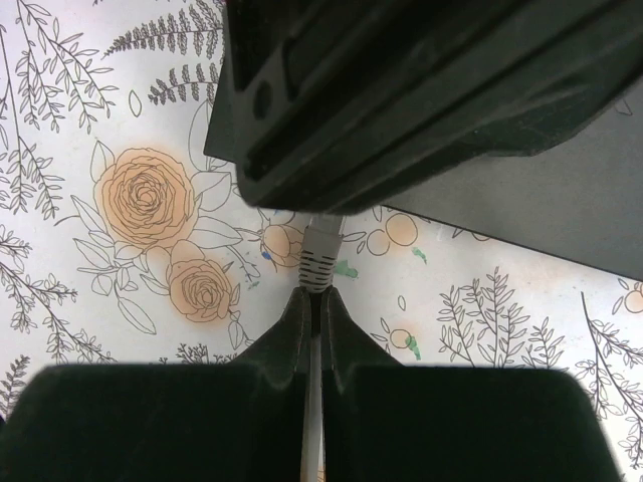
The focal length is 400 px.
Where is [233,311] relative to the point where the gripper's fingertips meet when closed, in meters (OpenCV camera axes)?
(-0.034, 0.008, 0.009)

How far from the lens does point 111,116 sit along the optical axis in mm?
148

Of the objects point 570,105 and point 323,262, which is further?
point 323,262

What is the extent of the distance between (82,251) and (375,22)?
0.541ft

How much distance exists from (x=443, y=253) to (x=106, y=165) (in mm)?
133

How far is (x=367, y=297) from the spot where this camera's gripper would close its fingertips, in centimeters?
1.9

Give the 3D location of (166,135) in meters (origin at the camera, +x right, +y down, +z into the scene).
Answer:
(-0.058, -0.042, 0.148)

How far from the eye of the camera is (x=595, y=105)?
73mm

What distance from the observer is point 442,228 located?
14.5 centimetres

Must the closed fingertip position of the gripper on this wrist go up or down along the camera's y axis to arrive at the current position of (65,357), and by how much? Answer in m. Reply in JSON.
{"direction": "down", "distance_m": 0.030}

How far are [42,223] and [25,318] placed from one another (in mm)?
44

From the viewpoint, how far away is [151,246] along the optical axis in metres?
0.156

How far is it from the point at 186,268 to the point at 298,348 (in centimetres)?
8.6

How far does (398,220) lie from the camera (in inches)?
5.75

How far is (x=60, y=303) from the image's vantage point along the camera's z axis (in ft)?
0.539

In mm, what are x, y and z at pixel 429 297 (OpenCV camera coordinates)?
(41, 20, 150)

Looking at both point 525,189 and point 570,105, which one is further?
point 525,189

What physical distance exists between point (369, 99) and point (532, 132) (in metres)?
0.063

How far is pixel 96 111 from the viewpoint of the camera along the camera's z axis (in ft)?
0.486

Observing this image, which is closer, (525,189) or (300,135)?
(300,135)

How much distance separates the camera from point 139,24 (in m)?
0.141

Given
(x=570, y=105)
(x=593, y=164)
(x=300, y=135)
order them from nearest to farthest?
(x=300, y=135)
(x=570, y=105)
(x=593, y=164)

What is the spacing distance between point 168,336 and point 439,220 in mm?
118

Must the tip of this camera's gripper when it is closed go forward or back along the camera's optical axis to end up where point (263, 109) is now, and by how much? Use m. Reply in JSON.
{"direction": "back", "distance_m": 0.104}

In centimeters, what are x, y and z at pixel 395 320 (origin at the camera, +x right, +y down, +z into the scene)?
(2.8, 2.9, 15.3)

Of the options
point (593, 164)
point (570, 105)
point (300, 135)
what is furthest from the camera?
point (593, 164)

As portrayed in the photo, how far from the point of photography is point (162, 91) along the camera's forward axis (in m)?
0.145
